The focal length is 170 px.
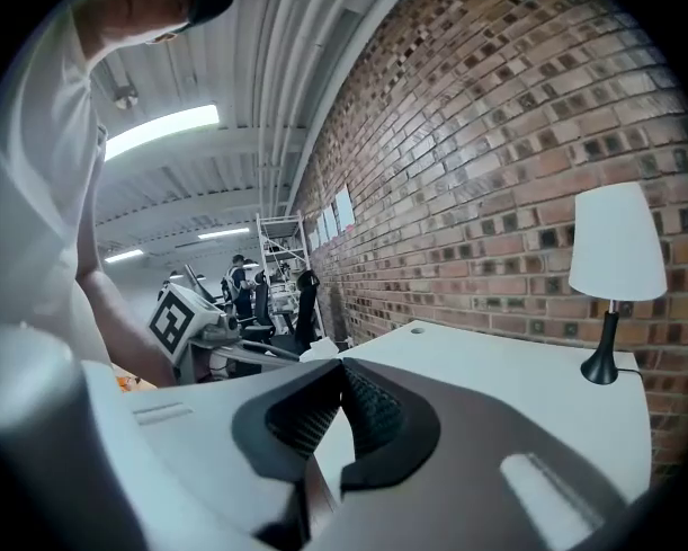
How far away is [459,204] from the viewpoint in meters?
0.486

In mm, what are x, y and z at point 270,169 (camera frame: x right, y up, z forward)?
(-1023, 1493, 2036)

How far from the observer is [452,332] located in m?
0.552

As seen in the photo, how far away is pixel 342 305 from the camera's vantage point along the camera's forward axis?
1.596 m

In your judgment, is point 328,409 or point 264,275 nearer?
point 328,409

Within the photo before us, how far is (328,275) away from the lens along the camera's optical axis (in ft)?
5.932

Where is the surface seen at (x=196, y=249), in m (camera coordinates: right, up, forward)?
(-3.748, 0.665, 3.453)

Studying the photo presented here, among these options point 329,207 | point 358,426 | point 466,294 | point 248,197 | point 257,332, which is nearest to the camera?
point 358,426

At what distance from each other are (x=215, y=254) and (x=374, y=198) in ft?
14.731

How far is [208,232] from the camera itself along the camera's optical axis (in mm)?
3542

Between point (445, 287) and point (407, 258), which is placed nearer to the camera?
point (445, 287)

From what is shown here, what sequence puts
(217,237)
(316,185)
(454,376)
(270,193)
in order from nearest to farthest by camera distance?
(454,376) → (316,185) → (270,193) → (217,237)

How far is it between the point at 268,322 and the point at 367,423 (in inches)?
87.01

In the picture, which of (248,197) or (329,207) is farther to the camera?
(248,197)

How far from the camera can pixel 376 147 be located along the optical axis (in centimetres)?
76.8

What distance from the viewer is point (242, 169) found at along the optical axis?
2.442 m

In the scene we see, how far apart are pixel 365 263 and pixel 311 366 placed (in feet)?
3.398

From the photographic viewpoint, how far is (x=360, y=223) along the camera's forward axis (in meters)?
1.064

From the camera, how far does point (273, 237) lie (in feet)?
9.399

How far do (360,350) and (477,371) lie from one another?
381 mm

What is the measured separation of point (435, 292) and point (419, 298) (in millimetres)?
98

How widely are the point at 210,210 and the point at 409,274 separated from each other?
3921 millimetres

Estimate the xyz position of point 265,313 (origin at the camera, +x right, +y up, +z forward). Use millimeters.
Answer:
(-990, -482, 1979)
